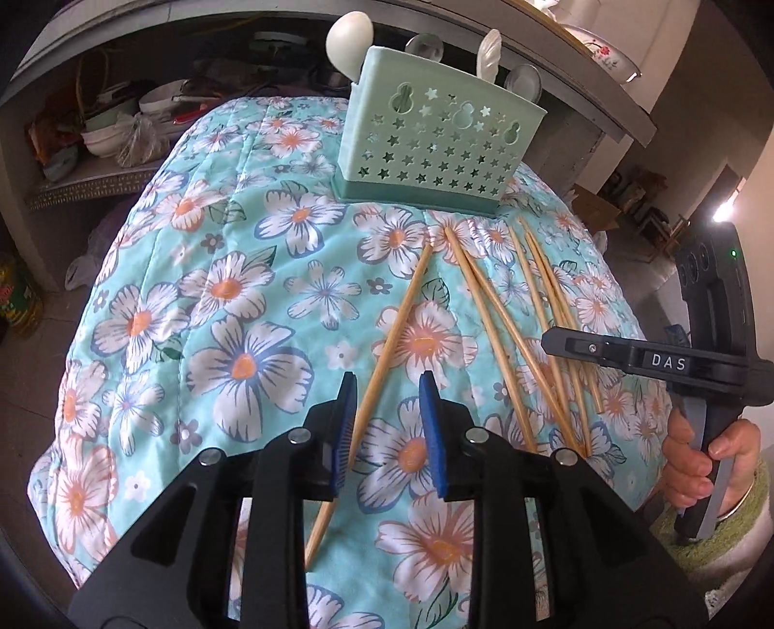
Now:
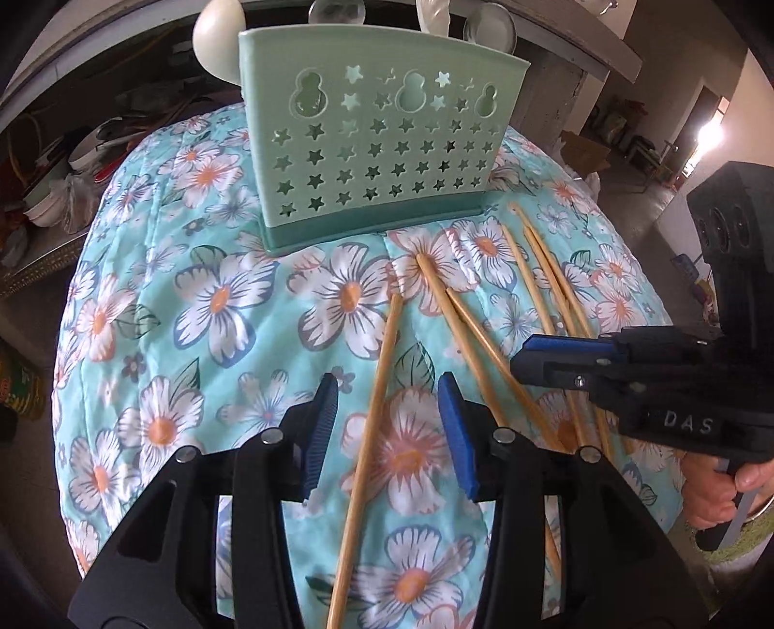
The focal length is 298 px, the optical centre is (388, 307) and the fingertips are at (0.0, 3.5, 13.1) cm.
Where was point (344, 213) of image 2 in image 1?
[399, 187]
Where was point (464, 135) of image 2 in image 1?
[492, 153]
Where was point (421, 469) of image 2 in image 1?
[434, 355]
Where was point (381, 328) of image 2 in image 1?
[415, 262]
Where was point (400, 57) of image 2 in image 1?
[462, 90]
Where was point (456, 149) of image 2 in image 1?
[485, 163]
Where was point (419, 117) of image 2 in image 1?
[465, 133]
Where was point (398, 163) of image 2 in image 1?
[444, 161]
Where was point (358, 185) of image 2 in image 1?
[414, 169]
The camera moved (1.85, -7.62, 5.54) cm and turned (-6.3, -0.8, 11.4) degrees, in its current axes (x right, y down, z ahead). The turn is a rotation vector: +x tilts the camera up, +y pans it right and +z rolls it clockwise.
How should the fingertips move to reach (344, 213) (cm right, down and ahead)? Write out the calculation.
In image 1: (399, 187)
Lens distortion: too large to triangulate
Estimated depth ≈ 19.0 cm
Right of the camera ≈ -3.0 cm
Down from the camera ≈ -6.3 cm
From the fingertips = (right, down, depth) - fingertips = (-3.0, -6.3, 19.0) - (0.0, 3.5, 13.1) = (-3.0, -9.8, 5.9) cm
Between the fingers? no
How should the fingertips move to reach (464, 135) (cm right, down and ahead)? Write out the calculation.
In image 1: (492, 153)
Lens distortion: too large to triangulate
Estimated depth ≈ 17.7 cm
Right of the camera ≈ 5.3 cm
Down from the camera ≈ -12.0 cm
From the fingertips = (right, down, depth) - fingertips = (5.3, -12.0, 17.7) - (0.0, 3.5, 13.1) = (5.3, -15.5, 4.6) cm
Between the fingers? no
